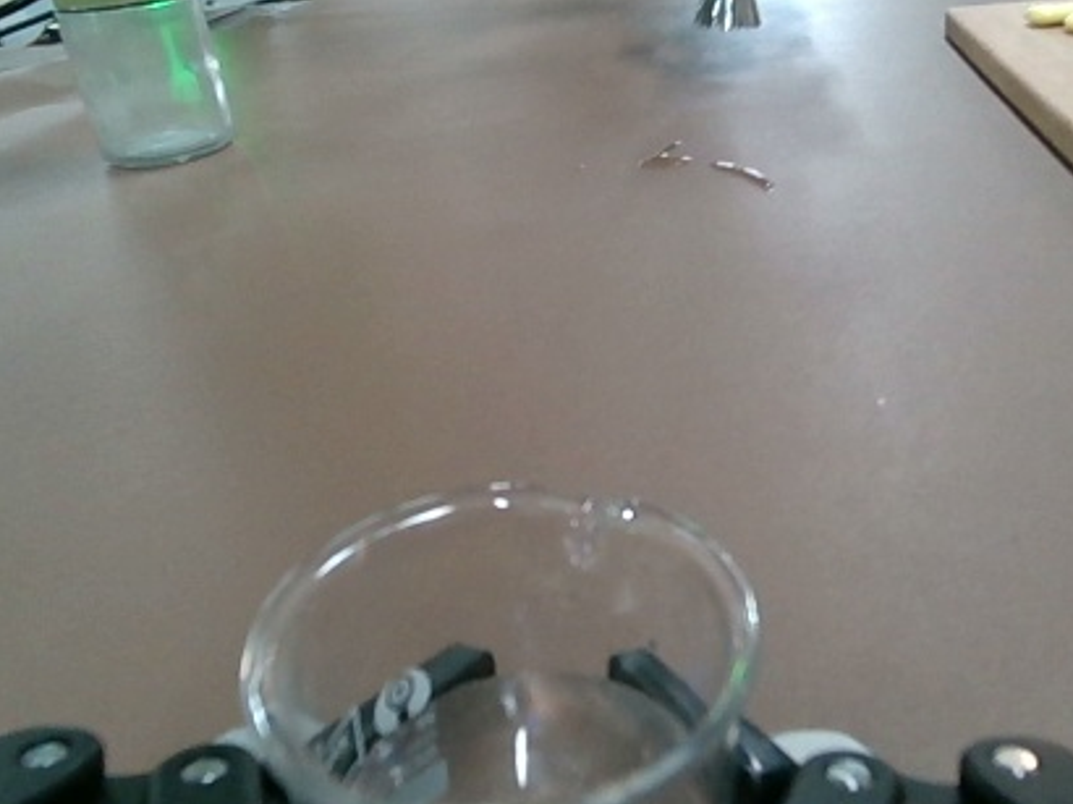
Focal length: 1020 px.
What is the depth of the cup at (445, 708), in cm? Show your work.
True size ≈ 6.3 cm
Edge pixels: (247, 708), (741, 708)
Size in pixels = 741 - 247 = 494 px
Depth = focal length * true size / size in pixels = 1020 * 6.3 / 494 = 13.0 cm
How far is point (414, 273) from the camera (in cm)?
36.9
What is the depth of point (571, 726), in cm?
12.9
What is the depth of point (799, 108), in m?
0.518
